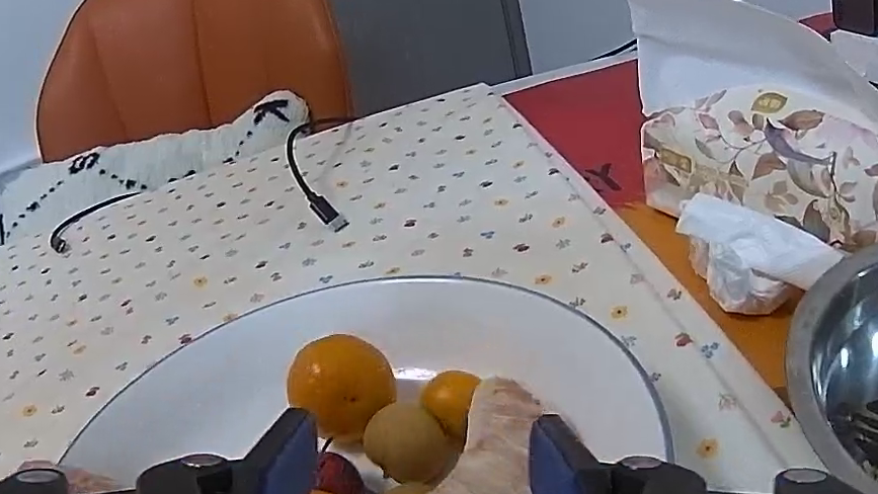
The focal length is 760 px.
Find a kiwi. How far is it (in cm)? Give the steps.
Position in the image: (411, 448)
Endpoints: (383, 469), (434, 418)
Apparent size = √((434 − 383)² + (469 − 418)²) = 72 px
Real size ≈ 2.4 cm
Depth = focal length × real size / apparent size = 760 × 2.4 / 72 = 25.3 cm
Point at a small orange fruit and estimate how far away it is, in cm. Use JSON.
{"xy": [451, 394], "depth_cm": 25.3}
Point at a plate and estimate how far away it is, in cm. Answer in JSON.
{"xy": [215, 394], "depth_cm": 28.5}
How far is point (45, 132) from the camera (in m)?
0.949
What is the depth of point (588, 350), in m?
0.241
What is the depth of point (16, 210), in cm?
91.2
